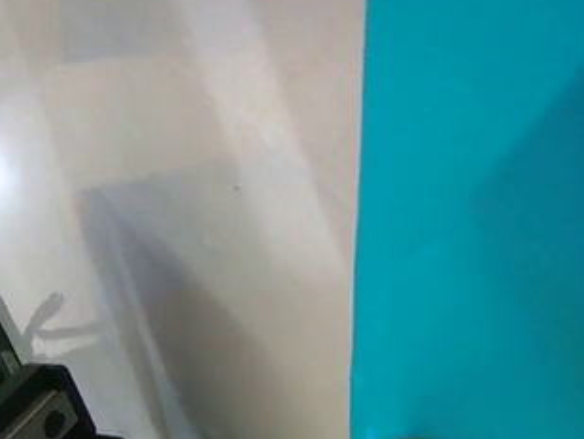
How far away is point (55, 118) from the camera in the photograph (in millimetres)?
232

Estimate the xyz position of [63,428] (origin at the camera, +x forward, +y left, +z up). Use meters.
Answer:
(0.181, 0.052, -0.049)

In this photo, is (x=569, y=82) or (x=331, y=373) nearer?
(x=569, y=82)

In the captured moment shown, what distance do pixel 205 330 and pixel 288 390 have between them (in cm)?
3.6

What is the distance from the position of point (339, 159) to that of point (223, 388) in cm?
7.7

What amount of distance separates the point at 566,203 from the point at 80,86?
0.530 ft

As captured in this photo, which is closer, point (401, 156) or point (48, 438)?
point (401, 156)

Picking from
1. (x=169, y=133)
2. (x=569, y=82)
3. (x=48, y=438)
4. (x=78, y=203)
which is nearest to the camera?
(x=569, y=82)

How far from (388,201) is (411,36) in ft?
0.065

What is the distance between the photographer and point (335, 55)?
9.3 centimetres

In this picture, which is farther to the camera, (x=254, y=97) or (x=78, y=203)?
(x=78, y=203)

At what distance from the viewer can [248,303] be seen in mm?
137

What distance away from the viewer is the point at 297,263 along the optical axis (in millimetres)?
116

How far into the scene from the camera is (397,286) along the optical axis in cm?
8.8

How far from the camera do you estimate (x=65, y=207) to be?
0.821 ft

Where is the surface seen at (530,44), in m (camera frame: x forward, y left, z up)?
(0.062, -0.020, 0.015)

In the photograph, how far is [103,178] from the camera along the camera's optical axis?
20.3cm

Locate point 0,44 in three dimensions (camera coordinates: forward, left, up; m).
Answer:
(0.279, 0.103, 0.063)

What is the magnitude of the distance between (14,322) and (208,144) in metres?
0.340

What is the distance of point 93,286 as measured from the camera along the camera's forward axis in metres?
0.243

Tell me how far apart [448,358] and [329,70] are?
0.039m

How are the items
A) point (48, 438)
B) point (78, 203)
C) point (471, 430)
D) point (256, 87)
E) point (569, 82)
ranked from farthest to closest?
point (78, 203), point (48, 438), point (256, 87), point (471, 430), point (569, 82)

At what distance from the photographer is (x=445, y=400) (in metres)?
0.084
